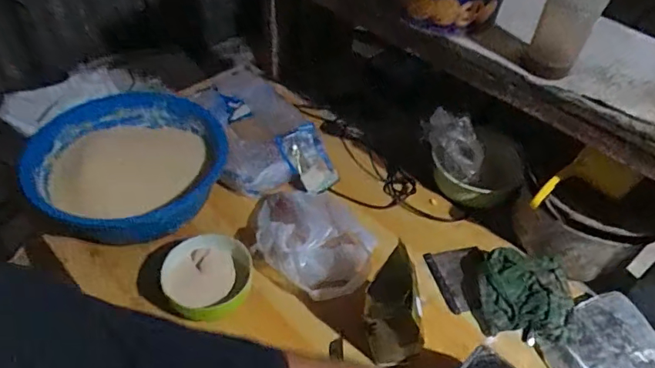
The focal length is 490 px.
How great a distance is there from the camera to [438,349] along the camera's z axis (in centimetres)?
74.3

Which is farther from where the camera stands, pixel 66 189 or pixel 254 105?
pixel 254 105

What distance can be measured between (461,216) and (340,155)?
10.89 inches

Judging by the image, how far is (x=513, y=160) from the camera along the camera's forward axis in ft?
3.443

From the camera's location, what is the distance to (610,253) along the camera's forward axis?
0.789 metres

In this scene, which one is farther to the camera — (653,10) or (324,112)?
(324,112)

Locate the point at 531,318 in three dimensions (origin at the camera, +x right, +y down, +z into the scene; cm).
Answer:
(31.3, 20.6, 75.6)

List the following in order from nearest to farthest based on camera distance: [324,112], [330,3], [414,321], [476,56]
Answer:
[414,321]
[476,56]
[330,3]
[324,112]

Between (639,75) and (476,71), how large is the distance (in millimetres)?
238

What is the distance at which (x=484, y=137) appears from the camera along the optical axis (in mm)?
1044

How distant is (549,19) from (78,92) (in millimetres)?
1172

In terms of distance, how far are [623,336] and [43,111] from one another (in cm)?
140.9

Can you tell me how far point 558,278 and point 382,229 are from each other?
0.304m

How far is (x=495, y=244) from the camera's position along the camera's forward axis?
0.866m

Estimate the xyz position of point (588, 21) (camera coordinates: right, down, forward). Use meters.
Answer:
(0.351, -0.218, 0.662)

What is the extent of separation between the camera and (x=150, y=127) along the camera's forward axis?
3.078 ft

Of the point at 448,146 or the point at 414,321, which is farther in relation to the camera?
the point at 448,146

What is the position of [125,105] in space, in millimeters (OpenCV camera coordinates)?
(-374, -145, 914)

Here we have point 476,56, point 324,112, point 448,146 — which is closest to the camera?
point 476,56

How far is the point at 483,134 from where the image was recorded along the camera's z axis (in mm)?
1042

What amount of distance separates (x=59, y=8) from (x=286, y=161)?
72.30 inches

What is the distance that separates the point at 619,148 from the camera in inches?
26.93

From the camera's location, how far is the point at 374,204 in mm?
953
